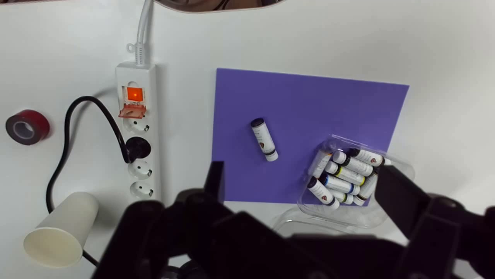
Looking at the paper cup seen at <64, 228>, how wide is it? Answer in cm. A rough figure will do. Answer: 8 cm
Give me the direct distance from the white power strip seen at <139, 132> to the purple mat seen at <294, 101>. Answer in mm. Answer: 259 mm
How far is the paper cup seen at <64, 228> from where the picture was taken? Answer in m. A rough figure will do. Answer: 0.48 m
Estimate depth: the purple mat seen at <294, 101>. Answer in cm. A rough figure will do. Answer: 48 cm
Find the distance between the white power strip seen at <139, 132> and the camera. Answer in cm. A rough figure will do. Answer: 45 cm
